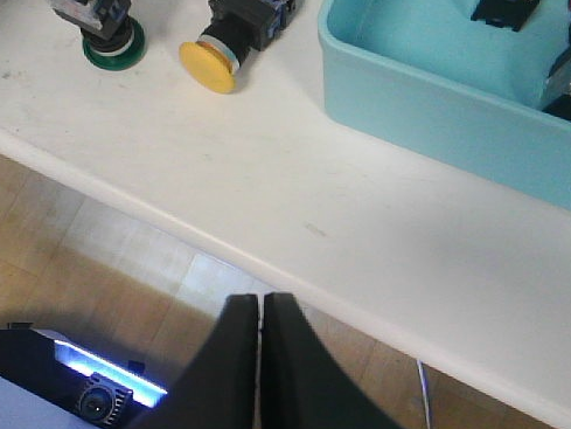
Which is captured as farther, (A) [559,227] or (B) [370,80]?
(A) [559,227]

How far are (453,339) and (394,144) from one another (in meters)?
0.114

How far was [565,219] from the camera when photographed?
328 mm

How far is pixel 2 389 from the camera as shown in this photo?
0.790 m

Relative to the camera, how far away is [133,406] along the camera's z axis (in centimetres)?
88.7

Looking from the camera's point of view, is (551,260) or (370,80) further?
(551,260)

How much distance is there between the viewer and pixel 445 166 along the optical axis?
13.21 inches

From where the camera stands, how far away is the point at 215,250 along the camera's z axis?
332 millimetres

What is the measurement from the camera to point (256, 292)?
1.075 metres

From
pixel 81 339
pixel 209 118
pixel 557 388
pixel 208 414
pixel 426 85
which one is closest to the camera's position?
pixel 208 414

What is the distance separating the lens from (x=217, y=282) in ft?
3.515

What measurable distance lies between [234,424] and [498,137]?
0.234 meters

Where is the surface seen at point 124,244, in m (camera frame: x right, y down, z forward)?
(-0.306, 0.058, 1.080)

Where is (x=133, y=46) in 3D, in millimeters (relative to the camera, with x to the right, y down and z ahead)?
(-93, -103, 346)

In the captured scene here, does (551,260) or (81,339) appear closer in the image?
(551,260)

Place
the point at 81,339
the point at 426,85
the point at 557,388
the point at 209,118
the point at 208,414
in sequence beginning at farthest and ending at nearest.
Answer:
the point at 81,339 → the point at 209,118 → the point at 557,388 → the point at 426,85 → the point at 208,414

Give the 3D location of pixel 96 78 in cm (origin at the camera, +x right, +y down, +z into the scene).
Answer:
(-11.8, -8.4, 35.1)

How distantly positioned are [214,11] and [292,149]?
0.094 m

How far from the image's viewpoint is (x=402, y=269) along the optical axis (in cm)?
32.2

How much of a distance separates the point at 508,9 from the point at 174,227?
233 millimetres

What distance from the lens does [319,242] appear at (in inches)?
12.86

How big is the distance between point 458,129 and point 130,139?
0.188 meters

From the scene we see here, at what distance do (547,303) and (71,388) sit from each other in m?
0.745
